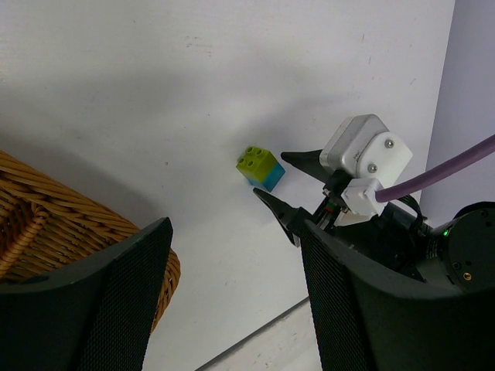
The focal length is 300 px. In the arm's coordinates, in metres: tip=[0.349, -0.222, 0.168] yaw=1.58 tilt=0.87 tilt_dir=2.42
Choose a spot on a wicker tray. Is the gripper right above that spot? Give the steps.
Wicker tray: at (54, 227)
Where the gripper would land: (130, 167)
Offset right in the picture ≈ -0.065 m
Offset up in the picture ≈ -0.038 m
Picture right, in the arm's axes = (cos(yaw), sin(yaw)) = (cos(1.58), sin(1.58)) = (-0.009, 1.000)
Picture up, in the arm's axes = (-sin(yaw), cos(yaw)) = (-1.000, -0.009)
Move = offset right × picture right + offset up × picture up = -0.065 × (-0.009, 1.000) + (-0.038) × (-1.000, -0.009) = (0.039, -0.065) m
New position = tip + move = (0.349, -0.222) + (0.039, -0.065) = (0.388, -0.287) m
Length of the move = √(0.039² + (-0.065)²) = 0.076 m
Lined up (within 0.02 m)? 0.076 ≥ 0.02, so no
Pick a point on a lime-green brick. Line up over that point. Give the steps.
Lime-green brick: at (257, 162)
Where the gripper would land: (130, 167)
Offset right in the picture ≈ 0.126 m
Offset up in the picture ≈ -0.005 m
Picture right, in the arm's axes = (cos(yaw), sin(yaw)) = (cos(1.58), sin(1.58)) = (-0.009, 1.000)
Picture up, in the arm's axes = (-sin(yaw), cos(yaw)) = (-1.000, -0.009)
Move = offset right × picture right + offset up × picture up = 0.126 × (-0.009, 1.000) + (-0.005) × (-1.000, -0.009) = (0.004, 0.126) m
New position = tip + move = (0.349, -0.222) + (0.004, 0.126) = (0.353, -0.096) m
Length of the move = √(0.004² + 0.126²) = 0.126 m
Lined up to begin with (within 0.02 m)? 0.126 ≥ 0.02, so no
